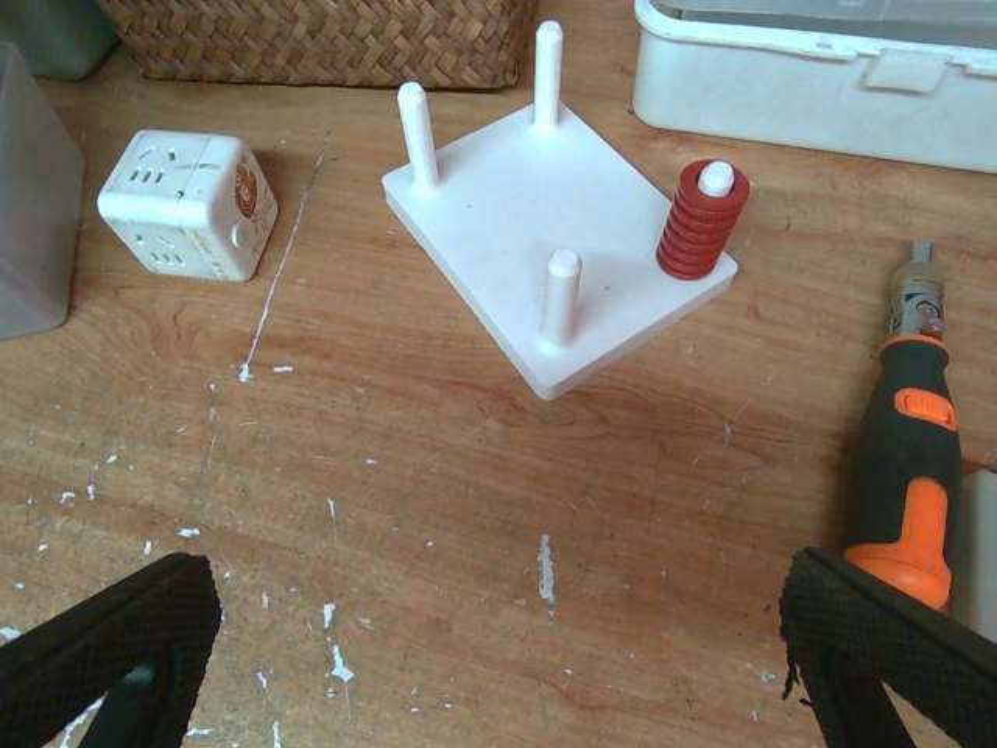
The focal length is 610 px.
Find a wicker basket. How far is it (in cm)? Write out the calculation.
Pixel: (292, 42)
Opposite edges: (123, 44), (525, 44)
Span in the image = 525 − 123 = 402 px
Physical span ≈ 25.5 cm
Distance = focal length × physical span ÷ span in the image = 610 × 25.5 ÷ 402 = 38.7 cm
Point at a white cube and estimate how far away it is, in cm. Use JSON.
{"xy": [189, 201], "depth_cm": 27.6}
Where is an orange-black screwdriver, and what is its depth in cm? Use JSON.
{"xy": [905, 479], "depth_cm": 22.7}
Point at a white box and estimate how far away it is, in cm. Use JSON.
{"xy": [912, 102], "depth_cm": 30.9}
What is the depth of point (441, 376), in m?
0.294
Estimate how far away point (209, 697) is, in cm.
23.1
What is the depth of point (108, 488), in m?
0.273
